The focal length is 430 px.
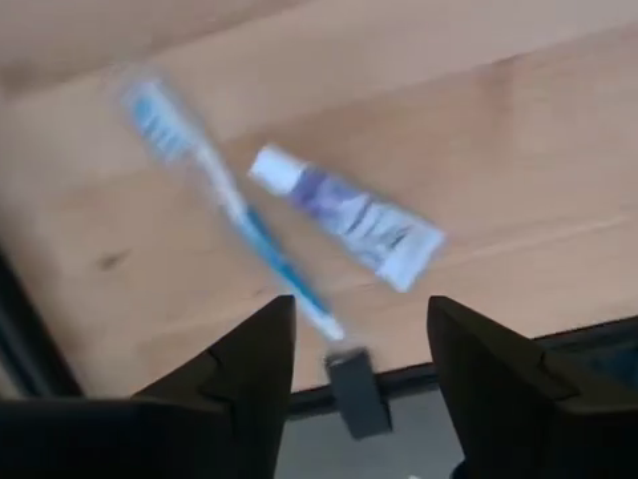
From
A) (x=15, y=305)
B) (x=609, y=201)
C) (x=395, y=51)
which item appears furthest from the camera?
(x=15, y=305)

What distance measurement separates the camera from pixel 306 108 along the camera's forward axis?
210mm

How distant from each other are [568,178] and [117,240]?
24.2 centimetres

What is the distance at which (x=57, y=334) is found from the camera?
0.261 m

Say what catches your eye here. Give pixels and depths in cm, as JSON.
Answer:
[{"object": "small white-and-purple toothpaste tube", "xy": [348, 218], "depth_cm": 22.2}, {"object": "blue-and-white toothbrush", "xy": [229, 200], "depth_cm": 22.7}]

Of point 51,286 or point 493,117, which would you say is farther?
point 51,286

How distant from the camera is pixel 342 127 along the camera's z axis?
21.3cm

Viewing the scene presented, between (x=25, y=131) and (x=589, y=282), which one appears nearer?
(x=25, y=131)

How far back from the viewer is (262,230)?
0.232m

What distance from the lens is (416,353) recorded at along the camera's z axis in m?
0.259

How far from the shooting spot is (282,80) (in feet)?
0.675

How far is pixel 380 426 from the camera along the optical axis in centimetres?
27.7

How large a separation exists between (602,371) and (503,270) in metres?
0.090

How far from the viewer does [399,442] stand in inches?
11.12

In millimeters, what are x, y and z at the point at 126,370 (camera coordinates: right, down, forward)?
(-120, 82, 269)

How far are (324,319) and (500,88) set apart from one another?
153mm

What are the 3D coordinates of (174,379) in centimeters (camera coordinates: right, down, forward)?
(-2.2, 2.1, 6.6)

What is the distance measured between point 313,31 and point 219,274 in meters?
0.135
